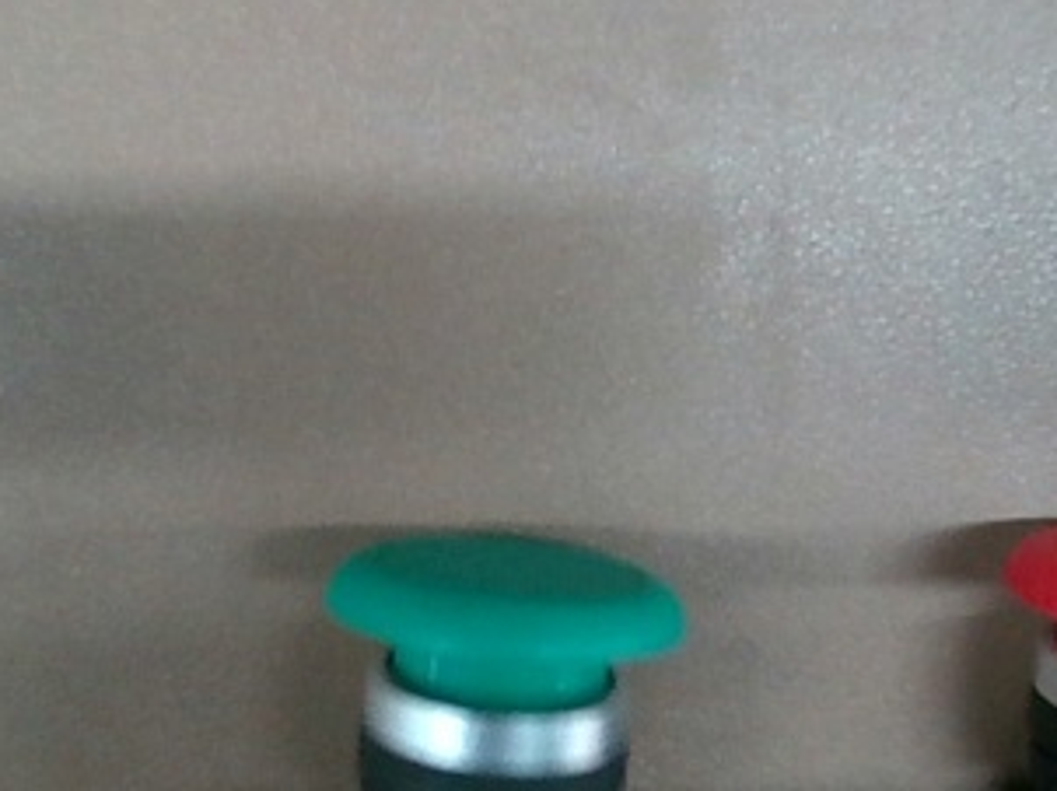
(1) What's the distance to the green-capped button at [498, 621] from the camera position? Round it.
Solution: About 14 centimetres.
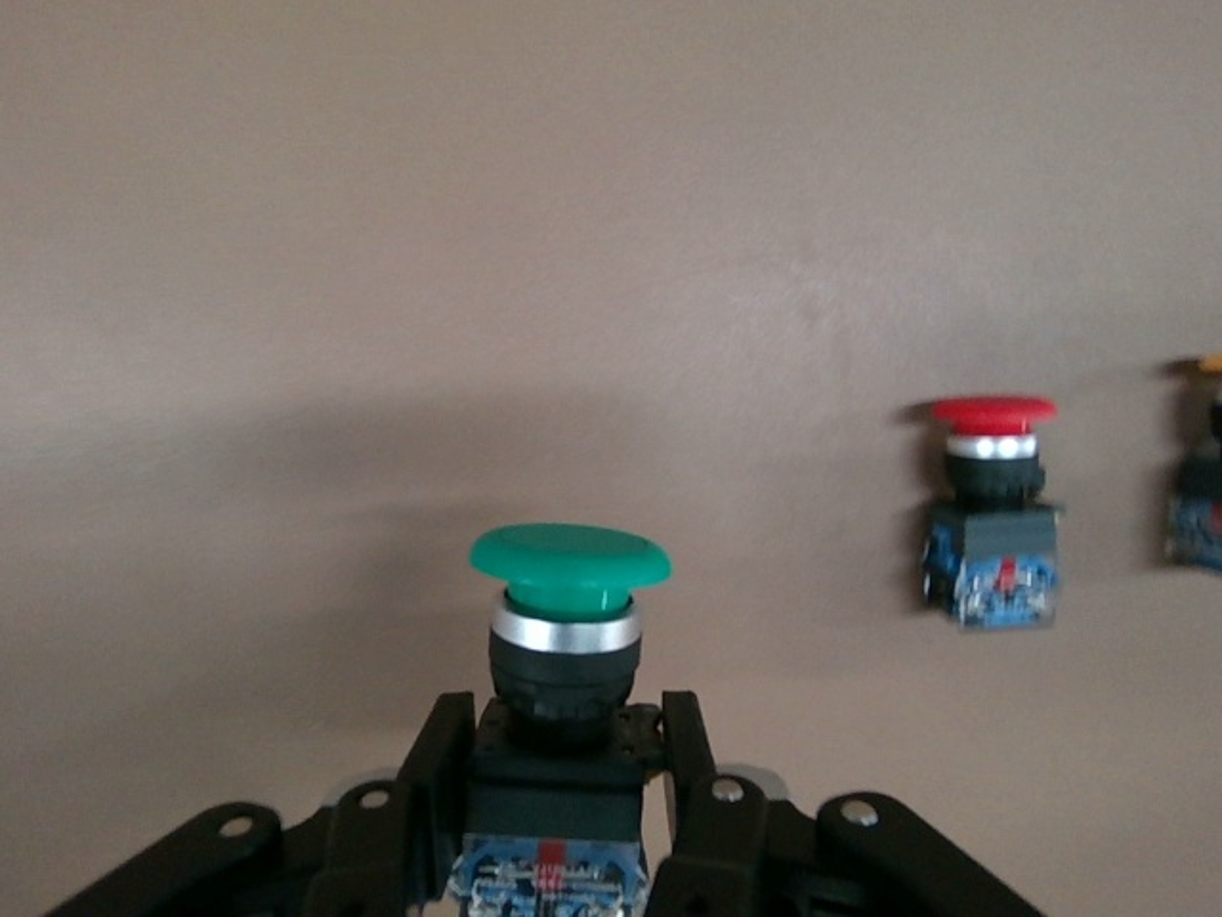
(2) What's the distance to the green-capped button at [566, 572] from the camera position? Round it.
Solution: About 14 centimetres.
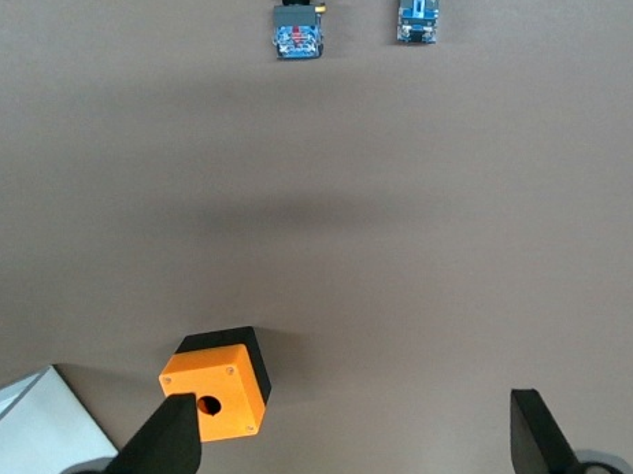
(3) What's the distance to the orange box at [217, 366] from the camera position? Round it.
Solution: About 46 centimetres.
